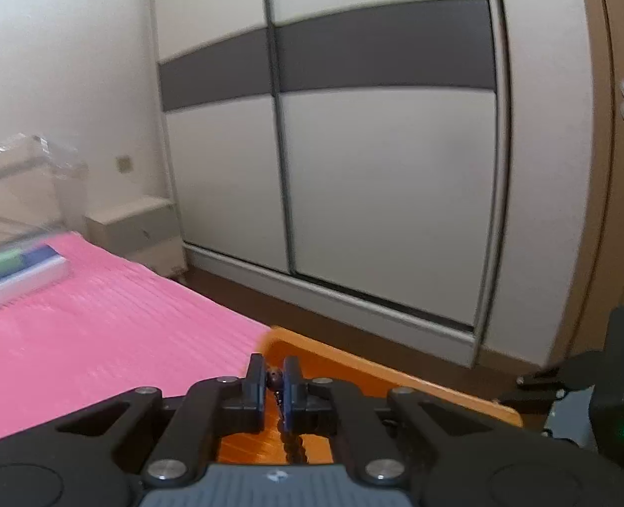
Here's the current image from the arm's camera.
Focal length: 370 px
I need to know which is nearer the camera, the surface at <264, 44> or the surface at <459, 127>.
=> the surface at <459, 127>
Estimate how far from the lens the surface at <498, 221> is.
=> 3.4 feet
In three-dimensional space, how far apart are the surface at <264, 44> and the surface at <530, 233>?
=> 3.9 feet
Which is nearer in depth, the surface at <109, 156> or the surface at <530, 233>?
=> the surface at <530, 233>
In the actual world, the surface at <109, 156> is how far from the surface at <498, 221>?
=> 6.0 feet
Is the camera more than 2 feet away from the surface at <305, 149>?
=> yes
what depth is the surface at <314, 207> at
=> 4.9 feet
